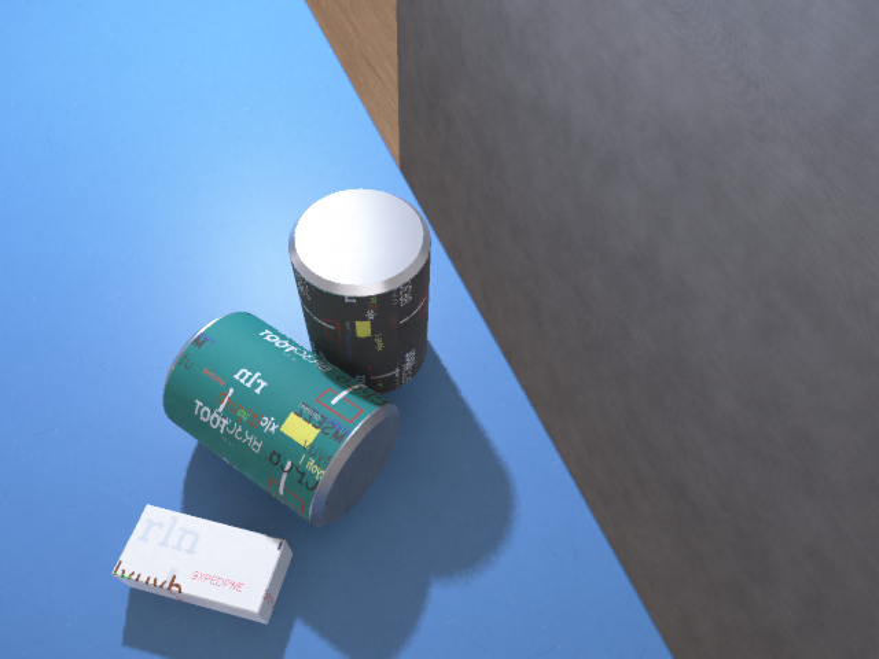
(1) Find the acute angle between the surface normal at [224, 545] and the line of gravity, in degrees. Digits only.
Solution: 0
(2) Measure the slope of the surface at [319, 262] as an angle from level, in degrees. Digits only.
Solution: 0
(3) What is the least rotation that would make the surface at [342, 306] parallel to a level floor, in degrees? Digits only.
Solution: 90
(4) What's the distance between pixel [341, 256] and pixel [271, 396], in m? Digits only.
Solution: 0.08
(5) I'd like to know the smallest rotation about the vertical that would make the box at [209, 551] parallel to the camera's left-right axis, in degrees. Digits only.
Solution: 13
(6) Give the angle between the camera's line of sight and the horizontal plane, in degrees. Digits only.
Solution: 56
